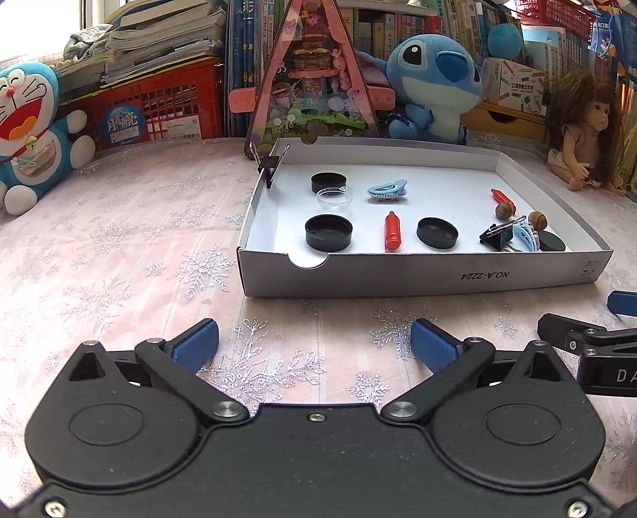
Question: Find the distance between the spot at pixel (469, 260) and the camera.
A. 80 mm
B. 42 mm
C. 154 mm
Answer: C

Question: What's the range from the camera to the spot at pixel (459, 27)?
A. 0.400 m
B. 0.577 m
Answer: A

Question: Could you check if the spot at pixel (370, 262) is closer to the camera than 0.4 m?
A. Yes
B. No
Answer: A

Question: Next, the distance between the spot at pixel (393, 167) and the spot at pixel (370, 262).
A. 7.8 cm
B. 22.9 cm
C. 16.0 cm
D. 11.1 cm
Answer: B

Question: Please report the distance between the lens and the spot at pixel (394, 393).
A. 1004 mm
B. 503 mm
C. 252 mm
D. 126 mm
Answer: D

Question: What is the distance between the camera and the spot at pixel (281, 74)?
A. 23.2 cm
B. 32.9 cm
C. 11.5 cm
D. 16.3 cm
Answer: B

